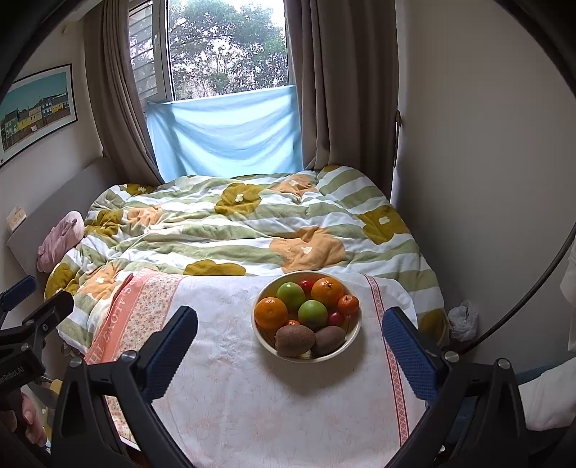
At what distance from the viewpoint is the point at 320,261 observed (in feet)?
2.507

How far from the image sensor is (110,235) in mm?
900

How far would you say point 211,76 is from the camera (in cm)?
110.1

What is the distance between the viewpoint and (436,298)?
0.564 metres

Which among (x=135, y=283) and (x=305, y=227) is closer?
(x=135, y=283)

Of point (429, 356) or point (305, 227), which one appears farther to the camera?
point (305, 227)

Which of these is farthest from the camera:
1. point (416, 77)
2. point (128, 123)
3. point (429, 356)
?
point (128, 123)

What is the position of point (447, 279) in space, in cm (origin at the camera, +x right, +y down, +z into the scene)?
(71.8, 14.9, 79.9)

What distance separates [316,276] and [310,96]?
1.044 metres

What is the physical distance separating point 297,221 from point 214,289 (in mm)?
521

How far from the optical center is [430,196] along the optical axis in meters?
0.912

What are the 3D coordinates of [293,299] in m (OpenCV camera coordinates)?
(0.010, 0.095, 0.388)

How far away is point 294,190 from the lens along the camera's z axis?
3.708 ft

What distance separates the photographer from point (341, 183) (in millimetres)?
1097

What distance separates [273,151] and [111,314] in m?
1.386

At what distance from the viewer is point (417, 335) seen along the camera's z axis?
79mm

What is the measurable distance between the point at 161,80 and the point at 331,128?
1.269m

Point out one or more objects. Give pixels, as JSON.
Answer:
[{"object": "pink pillow", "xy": [59, 239]}]
